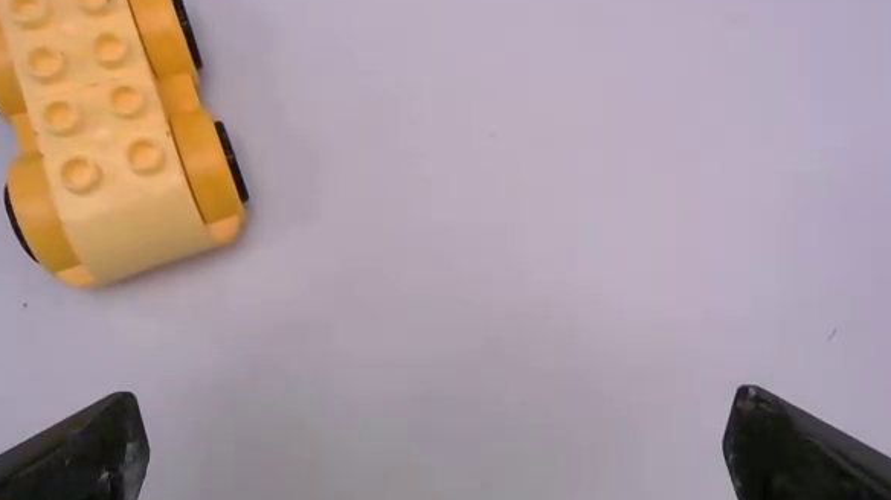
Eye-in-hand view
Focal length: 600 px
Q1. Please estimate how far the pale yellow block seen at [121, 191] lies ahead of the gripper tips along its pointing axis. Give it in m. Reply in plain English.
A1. About 0.069 meters, forward only.

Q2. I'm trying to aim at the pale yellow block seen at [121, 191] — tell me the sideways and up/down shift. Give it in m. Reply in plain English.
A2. 0.081 meters to the left and 0.009 meters up to line up with the pale yellow block seen at [121, 191].

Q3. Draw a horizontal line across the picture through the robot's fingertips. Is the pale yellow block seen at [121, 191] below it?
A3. No.

